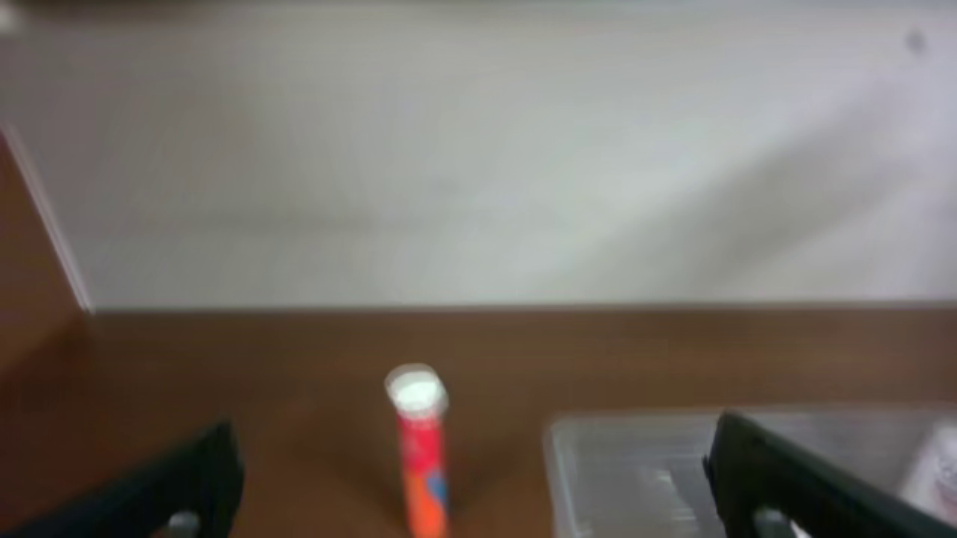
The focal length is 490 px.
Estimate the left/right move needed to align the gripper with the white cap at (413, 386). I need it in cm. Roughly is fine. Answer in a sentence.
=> The lateral shift required before the jaws line up with the white cap at (413, 386) is 4 cm left.
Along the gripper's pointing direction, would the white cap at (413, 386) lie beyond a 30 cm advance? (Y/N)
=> N
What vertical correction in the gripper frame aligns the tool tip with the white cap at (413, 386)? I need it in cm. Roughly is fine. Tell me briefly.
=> It's 14 cm down in the gripper's frame.
